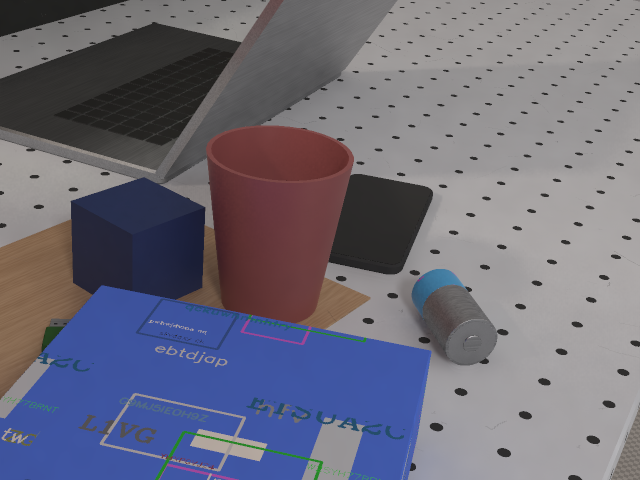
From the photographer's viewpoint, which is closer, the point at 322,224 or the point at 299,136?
the point at 322,224

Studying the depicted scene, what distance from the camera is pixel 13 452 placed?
1.330ft

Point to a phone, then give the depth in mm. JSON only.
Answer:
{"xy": [379, 223], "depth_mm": 738}

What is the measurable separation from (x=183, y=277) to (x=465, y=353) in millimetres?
182

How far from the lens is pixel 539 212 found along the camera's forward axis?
80.1cm

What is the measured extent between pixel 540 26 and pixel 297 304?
86.2 cm

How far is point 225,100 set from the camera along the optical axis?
2.459 ft

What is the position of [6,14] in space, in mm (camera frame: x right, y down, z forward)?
(-344, -247, 1087)

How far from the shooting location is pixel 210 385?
458 mm

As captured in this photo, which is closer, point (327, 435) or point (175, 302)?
point (327, 435)

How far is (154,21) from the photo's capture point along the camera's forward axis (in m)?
1.196

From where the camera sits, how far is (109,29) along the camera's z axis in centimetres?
115.0

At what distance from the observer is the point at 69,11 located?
1177mm

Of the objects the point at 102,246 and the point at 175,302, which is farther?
the point at 102,246

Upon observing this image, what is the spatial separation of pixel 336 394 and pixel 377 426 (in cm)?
2.8

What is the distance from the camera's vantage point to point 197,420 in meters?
0.434

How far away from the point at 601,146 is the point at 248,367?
58.4 cm

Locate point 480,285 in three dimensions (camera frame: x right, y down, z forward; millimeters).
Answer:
(111, 31, 684)

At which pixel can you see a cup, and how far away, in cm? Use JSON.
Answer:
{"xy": [275, 216], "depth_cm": 56.5}
